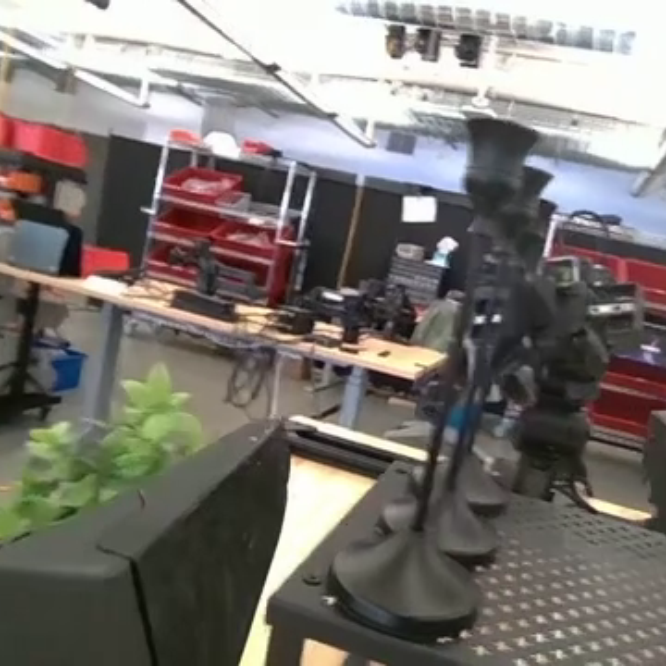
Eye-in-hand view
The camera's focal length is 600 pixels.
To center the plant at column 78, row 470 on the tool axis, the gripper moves 210 mm to the left and 137 mm down.
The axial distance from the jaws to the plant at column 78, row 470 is 204 mm.
